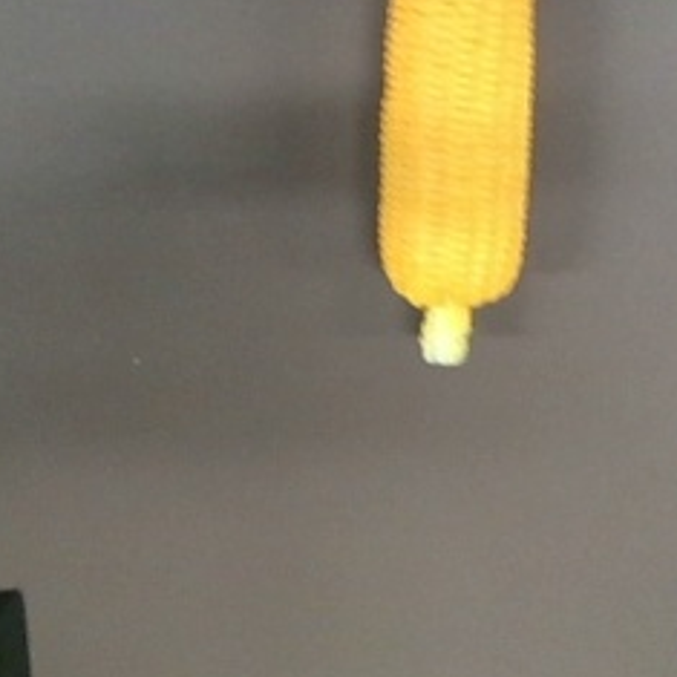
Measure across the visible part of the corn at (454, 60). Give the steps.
Actual span ≈ 4.8 cm
Edges: (384, 60), (534, 60)
Span in pixels = 534 - 384 = 150 px
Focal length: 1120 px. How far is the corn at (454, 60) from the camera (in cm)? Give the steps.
Distance = focal length * actual span / span in pixels = 1120 * 4.8 / 150 = 35.8 cm
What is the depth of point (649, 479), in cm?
45.6
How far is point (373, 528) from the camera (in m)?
0.483
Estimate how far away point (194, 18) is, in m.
0.399
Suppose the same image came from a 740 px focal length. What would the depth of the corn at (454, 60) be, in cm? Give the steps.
Distance = focal length * actual span / span in pixels = 740 * 4.8 / 150 = 23.7 cm
